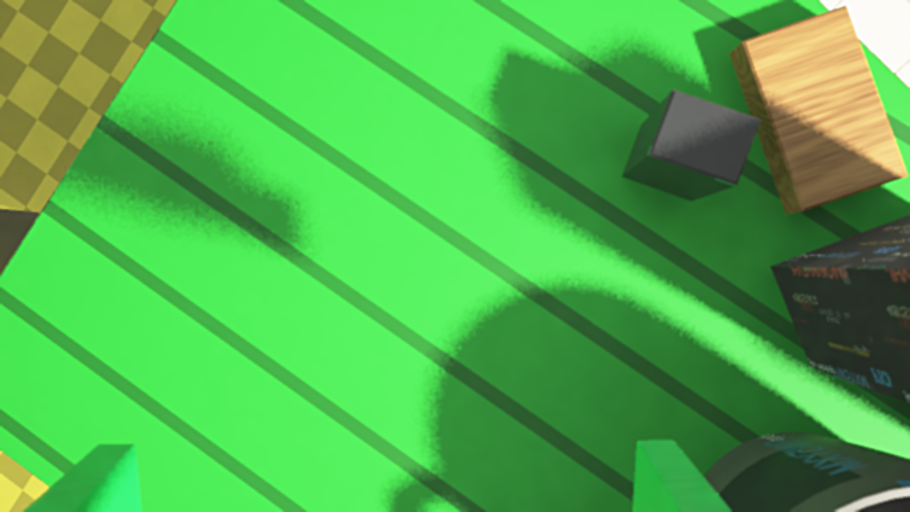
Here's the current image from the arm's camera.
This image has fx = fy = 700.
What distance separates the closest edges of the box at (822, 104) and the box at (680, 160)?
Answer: 0.017 m.
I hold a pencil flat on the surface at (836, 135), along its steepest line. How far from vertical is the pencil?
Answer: 90°.
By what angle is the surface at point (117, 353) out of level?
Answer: 0°.
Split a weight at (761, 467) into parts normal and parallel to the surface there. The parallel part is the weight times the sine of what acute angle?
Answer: 83°.
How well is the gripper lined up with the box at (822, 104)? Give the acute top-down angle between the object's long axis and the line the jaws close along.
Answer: 71°.
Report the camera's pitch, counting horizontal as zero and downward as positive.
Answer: 85°.
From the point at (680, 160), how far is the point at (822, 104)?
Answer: 0.069 m.
